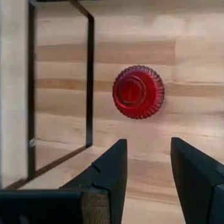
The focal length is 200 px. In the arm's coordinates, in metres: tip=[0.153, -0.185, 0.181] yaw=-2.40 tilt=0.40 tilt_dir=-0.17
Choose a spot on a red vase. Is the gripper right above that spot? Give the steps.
Red vase: pixel (138, 92)
Spot straight below the gripper: (170, 118)
Gap right in the image ≈ -0.025 m
Gap up in the image ≈ 0.034 m
Image right, in the arm's axes = (cos(yaw), sin(yaw)) = (cos(-2.40), sin(-2.40)) = (-0.737, -0.675)
Image up, in the arm's axes = (-sin(yaw), cos(yaw)) = (0.675, -0.737)
Move = gap right · image right + gap up · image up = -0.025 · (-0.737, -0.675) + 0.034 · (0.675, -0.737) = (0.041, -0.008) m
New position = tip + move = (0.153, -0.185) + (0.041, -0.008) = (0.194, -0.193) m
Length of the move = √(0.041² + (-0.008)²) = 0.042 m
Lined up (within 0.02 m)? 0.042 ≥ 0.02, so no
